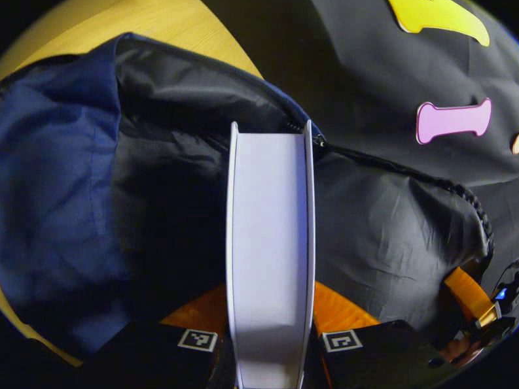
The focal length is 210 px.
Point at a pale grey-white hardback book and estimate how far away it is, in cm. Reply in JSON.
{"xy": [269, 244], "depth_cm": 9.3}
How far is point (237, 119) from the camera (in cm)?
15.1
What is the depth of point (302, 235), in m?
0.094
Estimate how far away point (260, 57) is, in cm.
35.1
